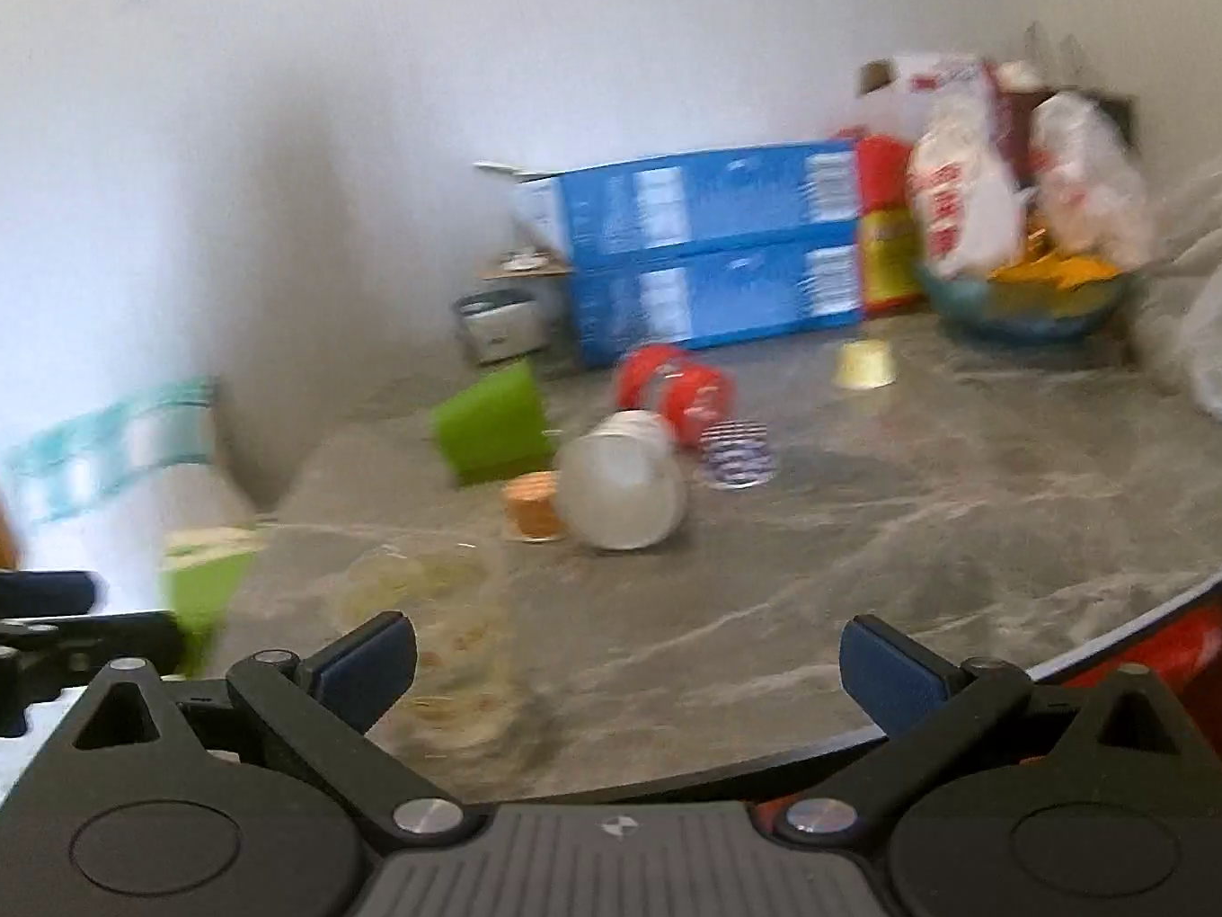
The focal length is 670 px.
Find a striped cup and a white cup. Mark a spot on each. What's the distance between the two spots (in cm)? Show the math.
Striped cup: at (737, 455), depth: about 42.2 cm
White cup: at (624, 486), depth: about 36.8 cm
Gap across the image: about 7.3 cm
Depth gap = 42.2 - 36.8 = 5.4 cm
Distance = sqrt(gap across the image^2 + depth gap^2) = sqrt(7.3^2 + 5.4^2) = 9.1 cm
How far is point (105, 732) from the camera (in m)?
0.062
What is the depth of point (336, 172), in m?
0.785
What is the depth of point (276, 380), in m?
0.886
